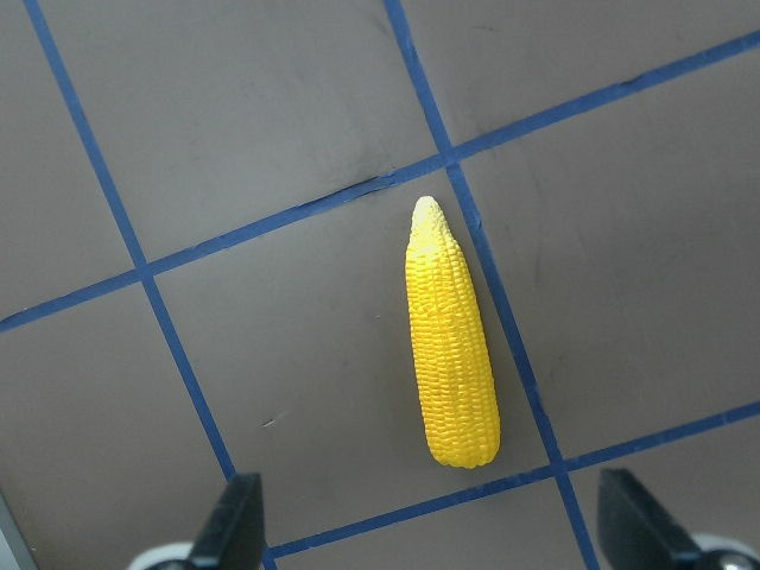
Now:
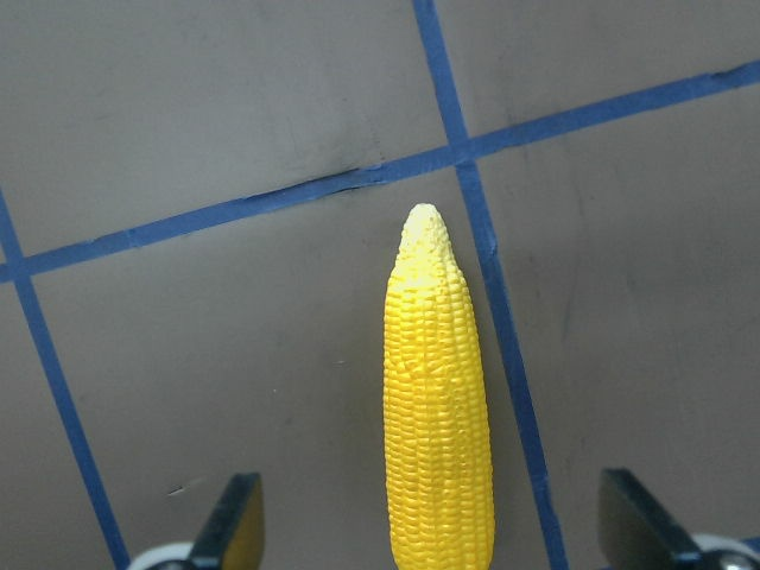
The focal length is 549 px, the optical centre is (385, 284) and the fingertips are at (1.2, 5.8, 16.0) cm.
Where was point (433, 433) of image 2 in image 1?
[447, 352]
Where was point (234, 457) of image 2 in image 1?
[308, 394]
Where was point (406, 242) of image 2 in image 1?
[415, 224]
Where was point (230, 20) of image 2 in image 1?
[278, 82]
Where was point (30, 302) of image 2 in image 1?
[154, 295]
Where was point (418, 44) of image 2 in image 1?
[410, 85]
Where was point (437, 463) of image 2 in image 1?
[452, 373]
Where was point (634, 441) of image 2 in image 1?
[600, 356]
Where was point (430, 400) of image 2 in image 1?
[443, 330]
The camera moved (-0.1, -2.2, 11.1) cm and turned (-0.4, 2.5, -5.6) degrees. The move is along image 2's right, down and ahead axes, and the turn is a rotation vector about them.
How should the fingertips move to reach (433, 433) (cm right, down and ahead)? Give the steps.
Match in image 1: (447, 352)
Lens distortion: small
With the camera's turn undone = (447, 352) rotated by (0.4, -2.5, 5.6) degrees = (416, 352)
Parallax in y = 352 - 433 = -81 px
Pixels from centre = 352 - 284 = 68 px
Depth = (focal length · move down - pixels from centre · move ahead) / parallax = (549 · (-2.2) - 68 · 11.1) / (-81) = (-1207.8 - 754.8) / (-81) = -1962.6 / (-81) = 24.2 cm
Right of the camera = (x - centre x) · depth / focal length = (433 - 385) · 24.2 / 549 = 2.1 cm
Down from the camera = (y - centre y) · depth / focal length = (433 - 284) · 24.2 / 549 = 6.6 cm
Offset = (right, down, depth) - fingertips = (2.1, 6.6, 24.2) - (1.2, 5.8, 16.0) = (0.9, 0.8, 8.2) cm
Between the fingers? no
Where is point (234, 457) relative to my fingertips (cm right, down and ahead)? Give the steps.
Match in image 1: (308, 394)
Lens distortion: small
With the camera's turn undone = (308, 394) rotated by (0.4, -2.5, 5.6) degrees = (273, 382)
Parallax in y = 382 - 457 = -75 px
Pixels from centre = 382 - 284 = 98 px
Depth = (focal length · move down - pixels from centre · move ahead) / parallax = (549 · (-2.2) - 98 · 11.1) / (-75) = (-1207.8 - 1087.8) / (-75) = -2295.6 / (-75) = 30.6 cm
Right of the camera = (x - centre x) · depth / focal length = (234 - 385) · 30.6 / 549 = -8.4 cm
Down from the camera = (y - centre y) · depth / focal length = (457 - 284) · 30.6 / 549 = 9.6 cm
Offset = (right, down, depth) - fingertips = (-8.4, 9.6, 30.6) - (1.2, 5.8, 16.0) = (-9.6, 3.8, 14.6) cm
Between the fingers? no
